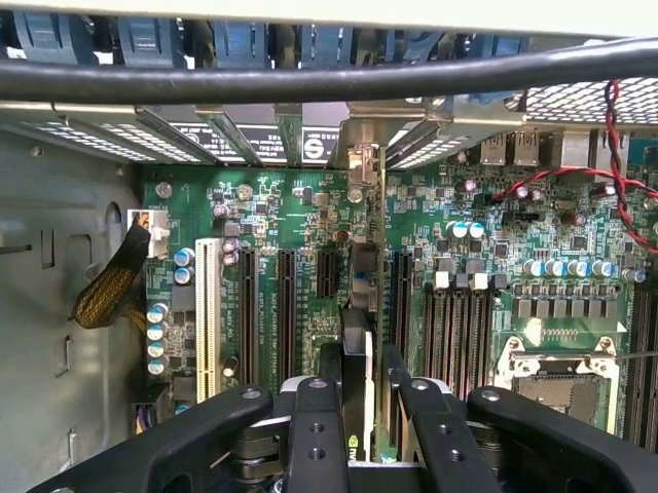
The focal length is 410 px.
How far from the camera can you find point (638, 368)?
0.764 feet

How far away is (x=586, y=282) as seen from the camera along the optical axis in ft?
0.755

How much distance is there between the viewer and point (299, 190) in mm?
216

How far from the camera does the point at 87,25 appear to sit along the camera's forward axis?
0.296ft

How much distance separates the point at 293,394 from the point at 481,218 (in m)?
0.158

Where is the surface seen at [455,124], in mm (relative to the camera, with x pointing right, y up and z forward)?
(35, 35, 111)

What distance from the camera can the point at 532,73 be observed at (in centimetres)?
7.5

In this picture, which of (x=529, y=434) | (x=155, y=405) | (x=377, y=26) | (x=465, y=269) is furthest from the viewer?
(x=465, y=269)

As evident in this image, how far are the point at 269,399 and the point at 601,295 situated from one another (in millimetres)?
215

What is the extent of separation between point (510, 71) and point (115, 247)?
0.188 m

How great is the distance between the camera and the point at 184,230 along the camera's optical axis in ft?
0.700

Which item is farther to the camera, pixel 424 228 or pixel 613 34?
pixel 424 228

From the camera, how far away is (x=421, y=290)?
0.224 m

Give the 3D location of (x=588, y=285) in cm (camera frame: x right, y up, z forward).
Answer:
(14.9, -1.9, 23.0)

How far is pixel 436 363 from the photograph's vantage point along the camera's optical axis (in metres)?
0.225

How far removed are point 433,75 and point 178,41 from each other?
0.193ft

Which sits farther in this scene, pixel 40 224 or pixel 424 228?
pixel 424 228
